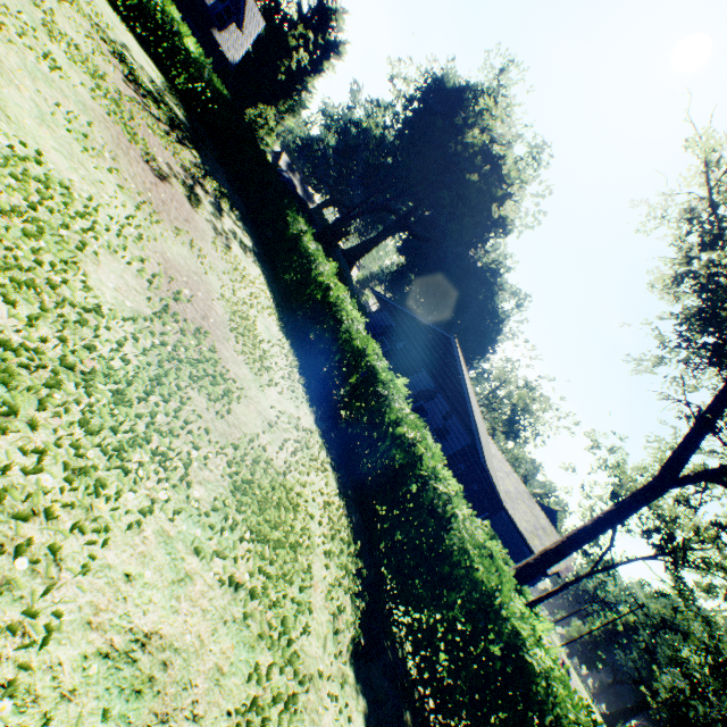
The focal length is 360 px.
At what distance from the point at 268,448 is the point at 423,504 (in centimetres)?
469

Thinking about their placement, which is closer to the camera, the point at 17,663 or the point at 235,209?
the point at 17,663

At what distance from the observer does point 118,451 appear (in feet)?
11.5

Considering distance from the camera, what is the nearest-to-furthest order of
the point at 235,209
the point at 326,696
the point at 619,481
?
the point at 326,696
the point at 235,209
the point at 619,481

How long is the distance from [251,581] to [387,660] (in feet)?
18.7

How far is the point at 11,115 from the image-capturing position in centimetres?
531

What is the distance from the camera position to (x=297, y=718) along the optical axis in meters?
4.34

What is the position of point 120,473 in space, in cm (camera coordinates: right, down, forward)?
(-225, 102, 337)

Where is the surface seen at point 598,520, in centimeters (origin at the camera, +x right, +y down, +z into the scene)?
(855, 573, 1324)

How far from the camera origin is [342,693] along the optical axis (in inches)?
228

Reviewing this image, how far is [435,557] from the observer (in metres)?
8.45

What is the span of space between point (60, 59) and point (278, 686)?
12.6 meters

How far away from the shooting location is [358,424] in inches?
423

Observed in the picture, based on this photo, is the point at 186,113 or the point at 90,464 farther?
the point at 186,113

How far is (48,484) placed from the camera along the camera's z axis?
2.76m

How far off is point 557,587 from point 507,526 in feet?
55.5

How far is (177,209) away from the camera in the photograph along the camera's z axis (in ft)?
30.7

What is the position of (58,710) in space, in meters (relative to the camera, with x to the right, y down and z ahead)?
(-1.89, 2.15, 2.25)

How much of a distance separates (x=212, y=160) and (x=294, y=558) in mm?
19556

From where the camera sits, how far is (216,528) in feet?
13.9

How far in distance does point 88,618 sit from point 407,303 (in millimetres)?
64258

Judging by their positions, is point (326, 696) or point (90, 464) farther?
point (326, 696)

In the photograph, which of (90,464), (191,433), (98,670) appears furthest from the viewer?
(191,433)
